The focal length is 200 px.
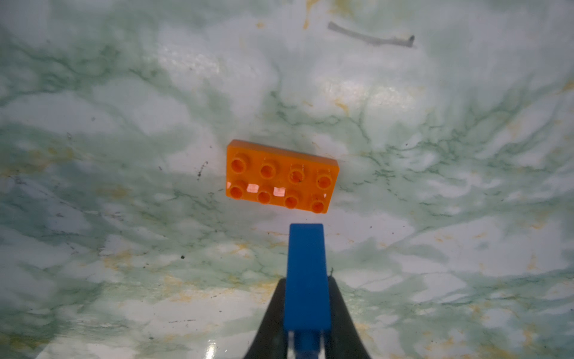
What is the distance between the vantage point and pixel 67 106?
10.7cm

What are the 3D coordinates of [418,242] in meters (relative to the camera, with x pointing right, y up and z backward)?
(0.091, -0.047, -0.152)

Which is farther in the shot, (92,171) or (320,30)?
(92,171)

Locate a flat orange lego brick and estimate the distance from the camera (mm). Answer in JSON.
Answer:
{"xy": [281, 176], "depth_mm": 114}

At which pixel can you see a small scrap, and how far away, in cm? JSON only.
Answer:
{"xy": [369, 39], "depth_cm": 9.6}

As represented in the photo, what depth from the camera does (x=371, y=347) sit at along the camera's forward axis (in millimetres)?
216

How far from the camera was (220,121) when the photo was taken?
11.1 centimetres

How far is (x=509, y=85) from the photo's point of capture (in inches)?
4.15

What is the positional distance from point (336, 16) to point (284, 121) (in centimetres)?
5.0

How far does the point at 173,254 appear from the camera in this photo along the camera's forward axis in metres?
0.154

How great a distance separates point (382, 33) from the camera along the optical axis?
3.73 inches

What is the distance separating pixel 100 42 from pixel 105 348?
10.85 inches

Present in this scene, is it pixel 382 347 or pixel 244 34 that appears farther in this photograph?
pixel 382 347

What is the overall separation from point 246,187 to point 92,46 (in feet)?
0.315

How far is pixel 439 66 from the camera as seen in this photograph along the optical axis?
0.101 meters

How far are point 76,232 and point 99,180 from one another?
0.053 metres

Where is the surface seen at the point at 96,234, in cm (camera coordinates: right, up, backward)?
(-14.6, -4.0, -14.4)

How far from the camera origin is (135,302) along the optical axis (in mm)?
178

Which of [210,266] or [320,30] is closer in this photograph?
[320,30]

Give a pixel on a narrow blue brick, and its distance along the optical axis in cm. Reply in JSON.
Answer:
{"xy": [305, 273], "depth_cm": 7.4}
